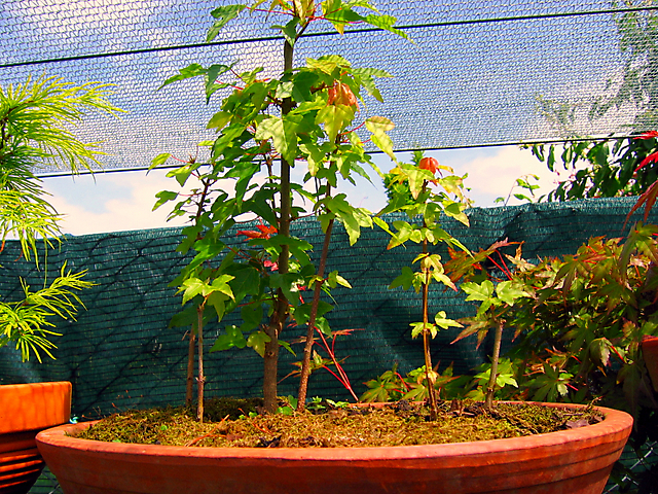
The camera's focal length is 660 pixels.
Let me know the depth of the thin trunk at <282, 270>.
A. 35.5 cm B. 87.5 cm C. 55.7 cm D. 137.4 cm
C
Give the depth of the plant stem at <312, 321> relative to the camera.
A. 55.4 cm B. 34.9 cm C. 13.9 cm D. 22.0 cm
A
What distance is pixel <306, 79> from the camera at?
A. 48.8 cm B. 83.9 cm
A
